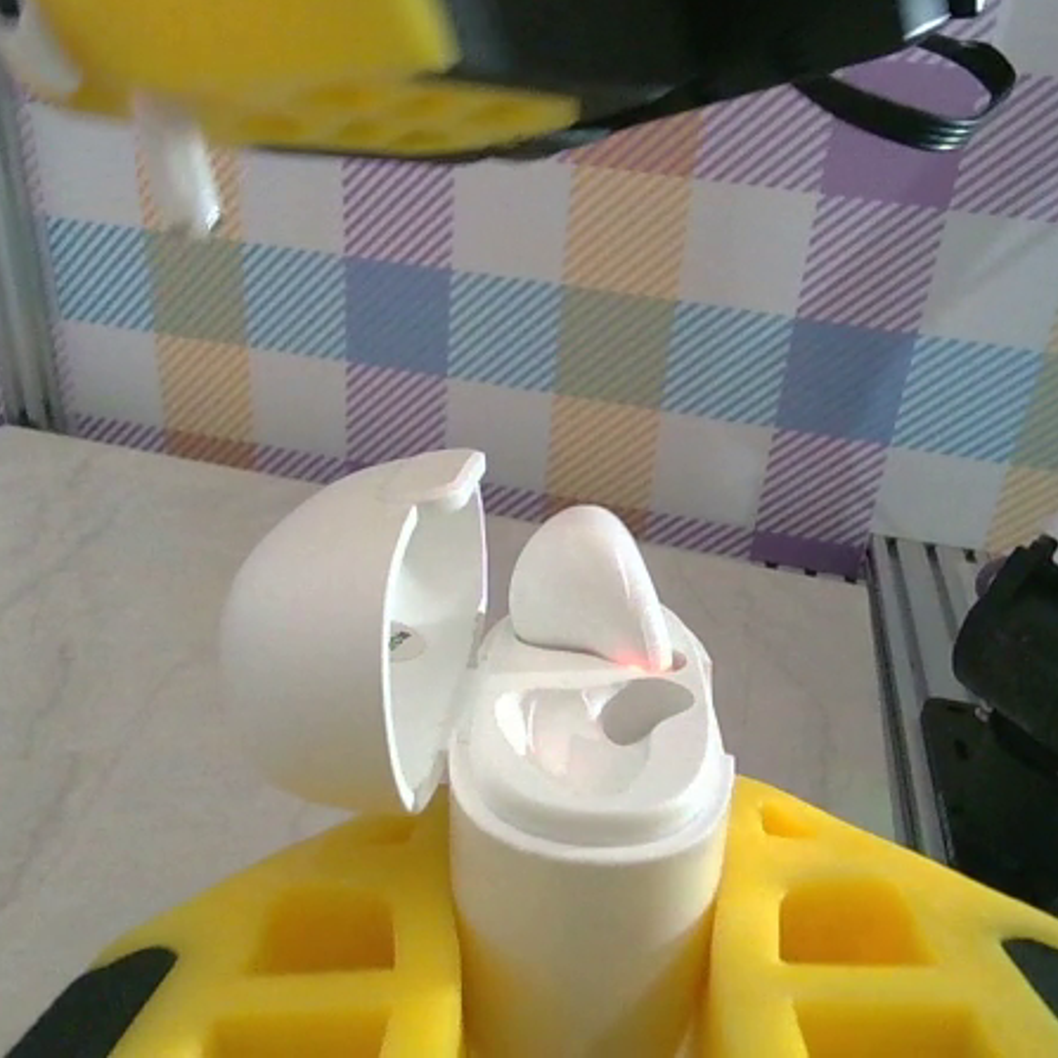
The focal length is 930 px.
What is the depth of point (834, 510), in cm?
73.7
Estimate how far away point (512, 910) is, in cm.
6.1
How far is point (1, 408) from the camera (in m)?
0.81
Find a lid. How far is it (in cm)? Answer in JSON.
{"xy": [356, 607], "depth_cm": 6.7}
